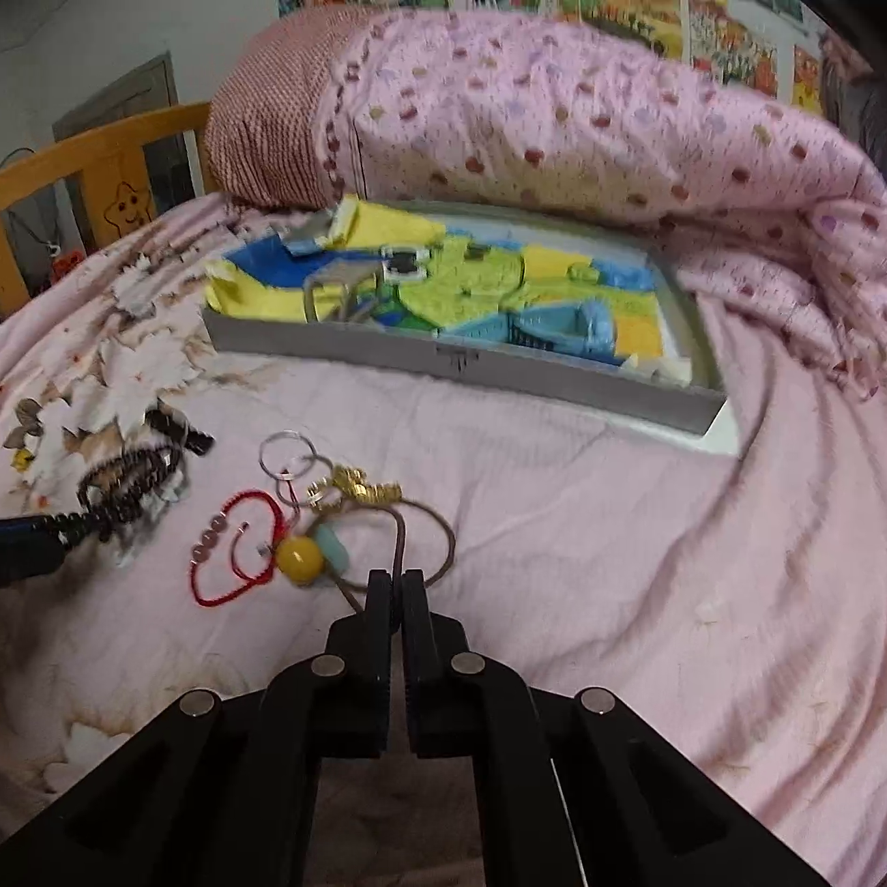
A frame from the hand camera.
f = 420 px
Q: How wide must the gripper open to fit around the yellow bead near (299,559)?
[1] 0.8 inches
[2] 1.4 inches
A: 1
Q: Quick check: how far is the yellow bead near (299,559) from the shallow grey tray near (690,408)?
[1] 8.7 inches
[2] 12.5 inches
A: 1
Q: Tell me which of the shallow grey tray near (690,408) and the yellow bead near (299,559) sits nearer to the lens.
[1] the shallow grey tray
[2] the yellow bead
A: 2
